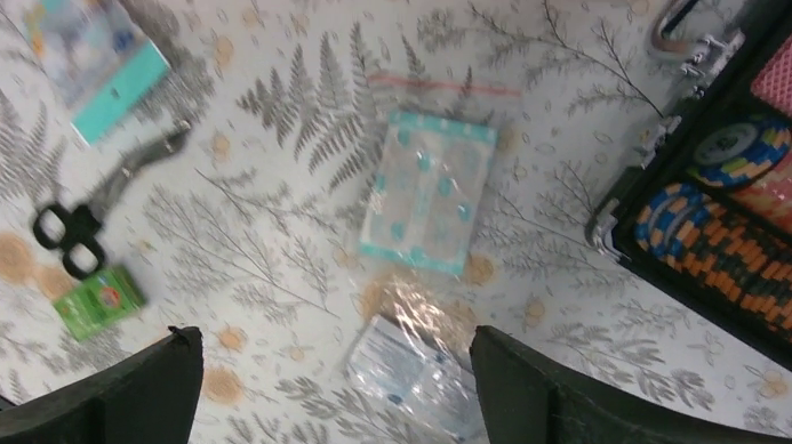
(1) Nudging the small green box at x=104, y=300 so it sits nearer the image's vertical centre line means moving it which way, right or left?
Solution: Right.
(2) Suppose two grippers wait at opposite side edges of the image. Which one, left or right, has the longer reach to the scissors?
Solution: Right.
